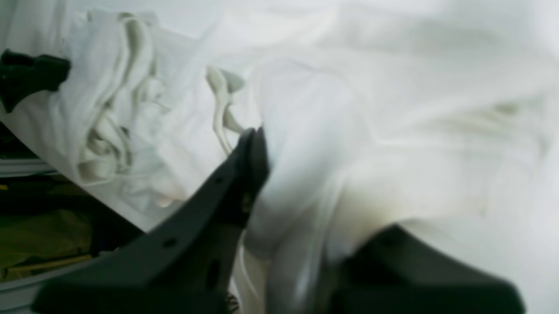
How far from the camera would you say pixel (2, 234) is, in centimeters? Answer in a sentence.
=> Pixel (2, 234) is at a depth of 67.9 cm.
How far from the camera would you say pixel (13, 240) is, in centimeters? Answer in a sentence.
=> Pixel (13, 240) is at a depth of 68.6 cm.
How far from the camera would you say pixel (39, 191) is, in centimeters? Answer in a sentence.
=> Pixel (39, 191) is at a depth of 83.1 cm.
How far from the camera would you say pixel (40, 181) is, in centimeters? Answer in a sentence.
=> Pixel (40, 181) is at a depth of 85.3 cm.
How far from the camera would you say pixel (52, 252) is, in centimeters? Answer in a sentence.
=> Pixel (52, 252) is at a depth of 73.1 cm.
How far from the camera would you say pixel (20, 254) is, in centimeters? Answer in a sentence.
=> Pixel (20, 254) is at a depth of 68.1 cm.
